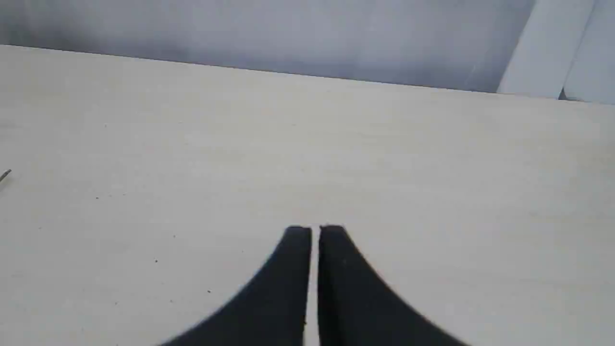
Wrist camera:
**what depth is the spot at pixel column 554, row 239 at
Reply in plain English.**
Estimated at 15.7 in.

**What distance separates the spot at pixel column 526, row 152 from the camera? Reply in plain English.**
Around 21.0 in.

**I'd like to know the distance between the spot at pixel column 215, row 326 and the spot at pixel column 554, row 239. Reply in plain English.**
Around 16.3 in, point to point.

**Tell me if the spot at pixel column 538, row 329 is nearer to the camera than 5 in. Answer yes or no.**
No.

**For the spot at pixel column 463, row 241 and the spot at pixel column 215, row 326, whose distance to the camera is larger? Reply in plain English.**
I'd go with the spot at pixel column 463, row 241.

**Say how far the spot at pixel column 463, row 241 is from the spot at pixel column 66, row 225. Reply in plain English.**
Around 13.4 in.

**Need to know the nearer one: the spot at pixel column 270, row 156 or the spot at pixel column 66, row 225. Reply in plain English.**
The spot at pixel column 66, row 225 is nearer.

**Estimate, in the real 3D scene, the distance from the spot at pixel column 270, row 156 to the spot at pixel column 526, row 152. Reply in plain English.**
Around 12.4 in, point to point.

